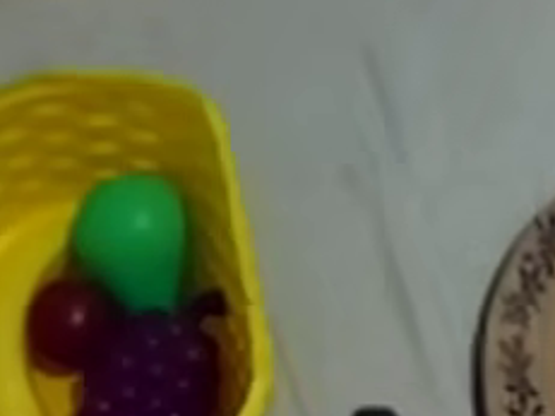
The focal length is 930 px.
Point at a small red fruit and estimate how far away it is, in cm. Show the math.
Pixel: (75, 316)
Opposite edges: (48, 368), (91, 282)
Size in pixels = sqrt((91 - 48)^2 + (368 - 282)^2) = 96 px
Real size ≈ 5.3 cm
Depth = focal length * real size / size in pixels = 930 * 5.3 / 96 = 51.3 cm
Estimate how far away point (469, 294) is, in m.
0.53
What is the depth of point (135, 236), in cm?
49.1
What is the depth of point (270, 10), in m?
0.66
